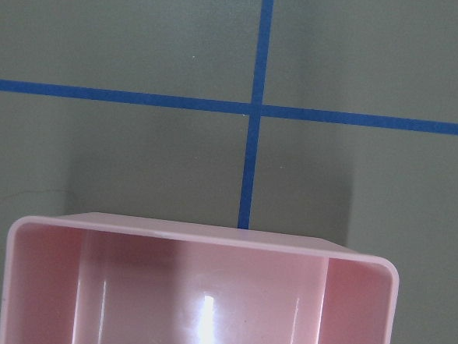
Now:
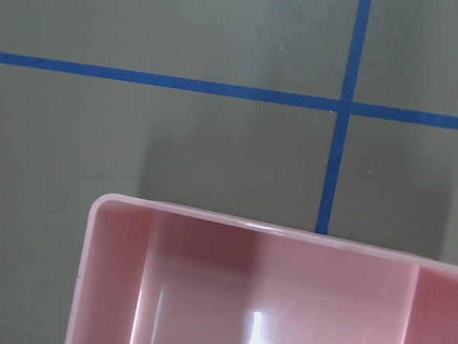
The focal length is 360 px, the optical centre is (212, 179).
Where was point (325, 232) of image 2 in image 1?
[247, 226]
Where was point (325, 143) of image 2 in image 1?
[240, 145]
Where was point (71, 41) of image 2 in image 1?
out of view
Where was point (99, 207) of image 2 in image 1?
[17, 231]
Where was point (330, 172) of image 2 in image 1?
[247, 171]
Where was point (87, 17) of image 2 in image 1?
out of view
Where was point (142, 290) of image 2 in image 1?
[78, 298]
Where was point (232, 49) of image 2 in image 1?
[146, 59]
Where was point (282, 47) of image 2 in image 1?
[194, 56]
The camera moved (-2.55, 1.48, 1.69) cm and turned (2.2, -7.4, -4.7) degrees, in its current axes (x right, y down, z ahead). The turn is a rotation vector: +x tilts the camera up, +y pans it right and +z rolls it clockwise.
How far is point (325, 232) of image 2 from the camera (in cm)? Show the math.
Same point in image 1: (247, 226)
Lens distortion: small
With the camera's turn undone = (247, 226) rotated by (-2.2, 7.4, 4.7) degrees = (290, 246)
Shift in x = 290 - 325 = -35 px
Pixels from centre = 290 - 212 = 78 px
Depth = (focal length * move right - pixels from centre * move ahead) / shift = (360 * (-2.55) - 78 * 1.69) / (-35) = (-918 - 131.82) / (-35) = -1049.82 / (-35) = 30.0 cm
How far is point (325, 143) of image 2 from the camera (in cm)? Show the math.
Same point in image 1: (240, 145)
Lens distortion: small
With the camera's turn undone = (240, 145) rotated by (-2.2, 7.4, 4.7) degrees = (290, 163)
Shift in x = 290 - 325 = -35 px
Pixels from centre = 290 - 212 = 78 px
Depth = (focal length * move right - pixels from centre * move ahead) / shift = (360 * (-2.55) - 78 * 1.69) / (-35) = (-918 - 131.82) / (-35) = -1049.82 / (-35) = 30.0 cm
